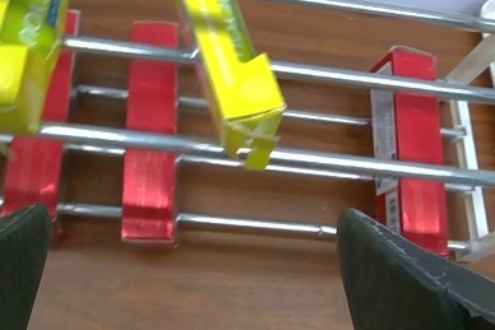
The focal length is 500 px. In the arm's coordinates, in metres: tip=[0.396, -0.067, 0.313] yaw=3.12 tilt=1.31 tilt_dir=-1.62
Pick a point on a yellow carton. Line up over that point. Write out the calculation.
Yellow carton: at (10, 47)
Spot straight below the gripper: (166, 326)
Error right in the image ≈ -0.085 m
Error up in the image ≈ 0.103 m
Image right, in the arm's axes = (cos(yaw), sin(yaw)) = (cos(3.12), sin(3.12)) = (-1.000, 0.022)
Image up, in the arm's axes = (-sin(yaw), cos(yaw)) = (-0.022, -1.000)
Move = error right × image right + error up × image up = -0.085 × (-1.000, 0.022) + 0.103 × (-0.022, -1.000) = (0.083, -0.105) m
Target = tip + move = (0.396, -0.067) + (0.083, -0.105) = (0.479, -0.172) m
Distance to move = √(0.083² + (-0.105)²) = 0.134 m
Lined up to begin with (within 0.02 m)? 0.134 ≥ 0.02, so no
